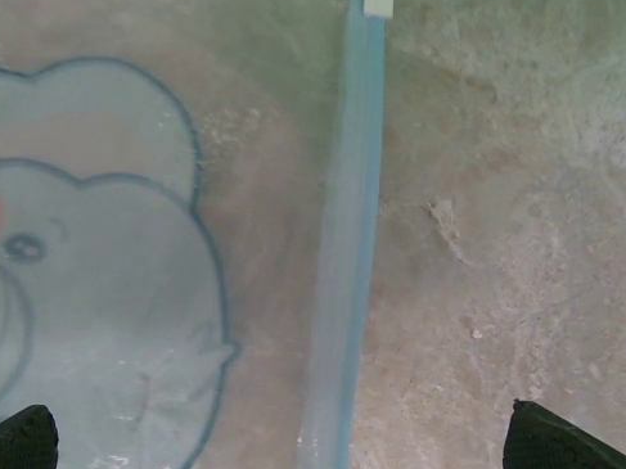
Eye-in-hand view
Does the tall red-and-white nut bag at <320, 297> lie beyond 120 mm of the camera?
no tall red-and-white nut bag in view
Where in the image do you see the bag, and how far from the camera (in millimeters)?
<32, 269>, 149 mm
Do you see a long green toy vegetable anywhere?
no
Distance of pixel <603, 158> from the lens? I need it in millimeters.
189 mm
